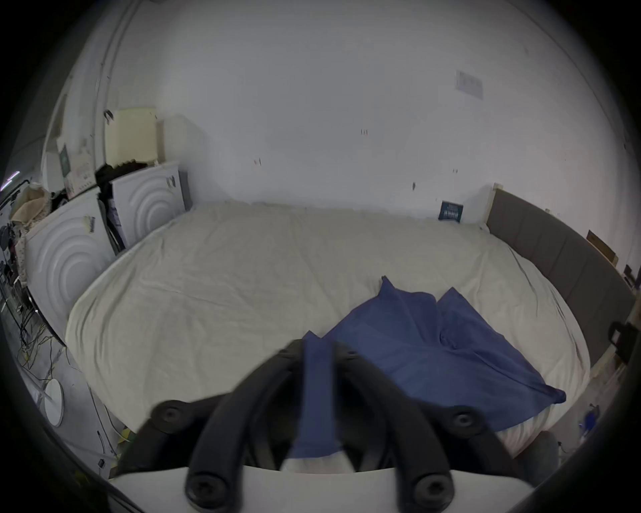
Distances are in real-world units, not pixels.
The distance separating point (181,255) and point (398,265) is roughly 73 centimeters.
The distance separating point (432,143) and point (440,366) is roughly 114 centimeters.
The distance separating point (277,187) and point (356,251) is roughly 77 centimeters.
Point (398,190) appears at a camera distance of 104 centimeters.
